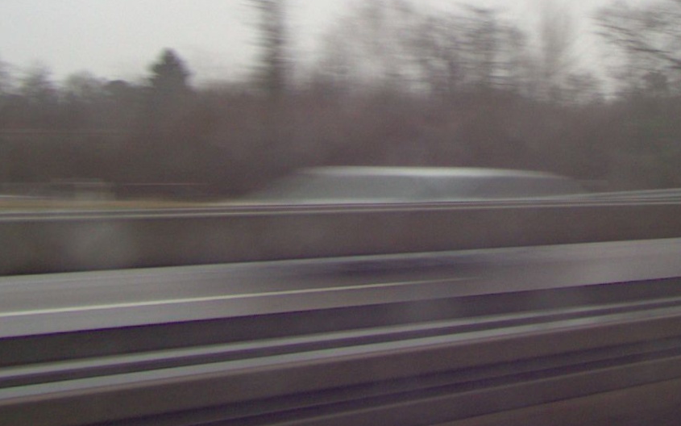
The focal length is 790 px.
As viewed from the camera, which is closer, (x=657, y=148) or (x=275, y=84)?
(x=657, y=148)

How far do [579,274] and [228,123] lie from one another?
4428 cm

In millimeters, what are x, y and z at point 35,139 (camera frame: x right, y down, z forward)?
(-21811, -5182, 58747)

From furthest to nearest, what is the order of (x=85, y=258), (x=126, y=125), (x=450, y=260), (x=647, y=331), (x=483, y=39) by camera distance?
1. (x=126, y=125)
2. (x=483, y=39)
3. (x=647, y=331)
4. (x=450, y=260)
5. (x=85, y=258)

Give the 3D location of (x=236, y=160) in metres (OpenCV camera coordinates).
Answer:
(-6.11, -3.03, 47.74)

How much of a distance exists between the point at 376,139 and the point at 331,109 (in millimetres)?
3330

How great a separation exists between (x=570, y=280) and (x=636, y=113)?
45.9 metres

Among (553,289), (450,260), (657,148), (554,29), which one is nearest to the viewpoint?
(450,260)

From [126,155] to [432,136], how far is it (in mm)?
18896

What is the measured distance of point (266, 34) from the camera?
54.0 meters

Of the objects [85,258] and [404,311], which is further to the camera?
[404,311]

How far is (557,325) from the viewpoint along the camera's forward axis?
3.61 m

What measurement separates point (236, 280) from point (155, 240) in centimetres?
31

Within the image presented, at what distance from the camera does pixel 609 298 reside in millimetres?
4368

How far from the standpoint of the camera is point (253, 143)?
156ft

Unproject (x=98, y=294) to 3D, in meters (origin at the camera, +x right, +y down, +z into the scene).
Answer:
(-0.83, 0.26, 2.84)

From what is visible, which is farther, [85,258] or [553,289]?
[553,289]

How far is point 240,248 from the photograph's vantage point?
2963 millimetres

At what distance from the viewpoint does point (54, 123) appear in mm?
52679

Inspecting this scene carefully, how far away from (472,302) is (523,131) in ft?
142

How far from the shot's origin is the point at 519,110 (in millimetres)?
46889

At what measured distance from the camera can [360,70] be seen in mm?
64874

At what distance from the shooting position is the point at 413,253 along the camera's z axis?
3.45 meters
